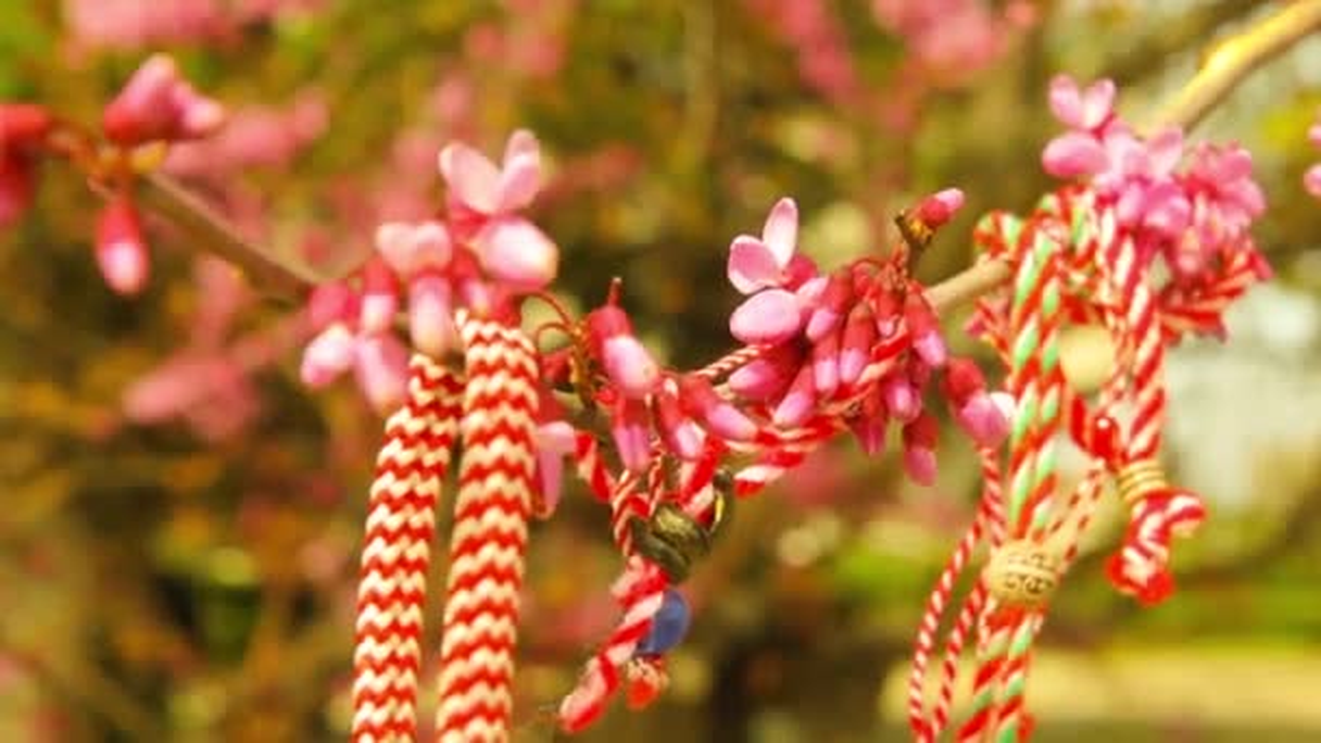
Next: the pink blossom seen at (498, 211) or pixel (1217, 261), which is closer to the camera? the pink blossom seen at (498, 211)
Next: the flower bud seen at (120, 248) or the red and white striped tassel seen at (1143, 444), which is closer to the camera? the flower bud
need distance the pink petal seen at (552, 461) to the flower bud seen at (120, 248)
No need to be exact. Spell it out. six centimetres
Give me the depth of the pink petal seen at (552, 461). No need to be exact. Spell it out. thirty-four centimetres
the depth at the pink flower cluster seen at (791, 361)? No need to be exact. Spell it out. thirty-six centimetres
